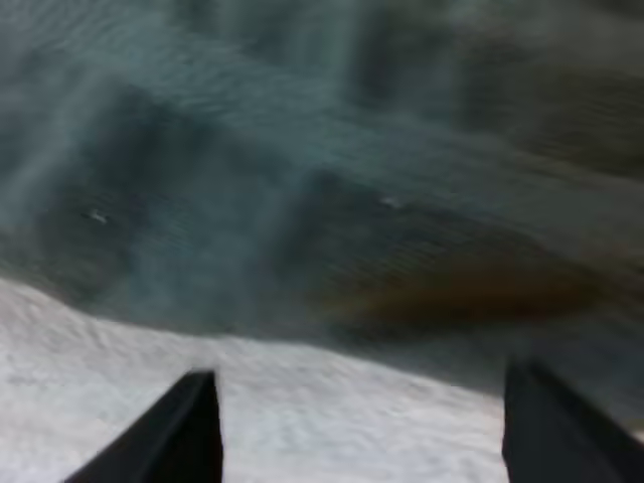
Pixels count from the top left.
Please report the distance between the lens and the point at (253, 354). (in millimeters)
224

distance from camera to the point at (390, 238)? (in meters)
0.153

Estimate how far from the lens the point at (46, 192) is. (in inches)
9.1

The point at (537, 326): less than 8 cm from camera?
No.

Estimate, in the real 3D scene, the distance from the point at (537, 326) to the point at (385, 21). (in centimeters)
11.3

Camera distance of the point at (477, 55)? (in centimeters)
20.0

